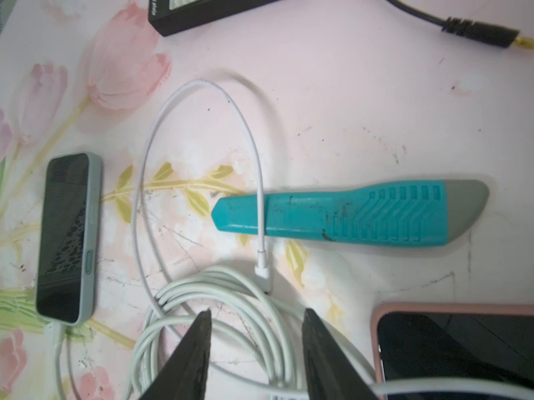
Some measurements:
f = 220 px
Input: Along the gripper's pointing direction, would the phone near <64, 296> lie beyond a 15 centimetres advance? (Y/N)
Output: N
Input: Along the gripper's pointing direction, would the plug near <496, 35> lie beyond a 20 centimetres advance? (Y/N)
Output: N
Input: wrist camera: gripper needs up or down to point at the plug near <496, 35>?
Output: Up, as the camera sees it.
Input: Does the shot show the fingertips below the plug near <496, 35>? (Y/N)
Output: Y.
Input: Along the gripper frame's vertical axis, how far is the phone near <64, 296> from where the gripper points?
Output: It's 8.2 centimetres down.
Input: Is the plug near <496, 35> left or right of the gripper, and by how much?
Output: Best guess: 13.0 centimetres to the right.
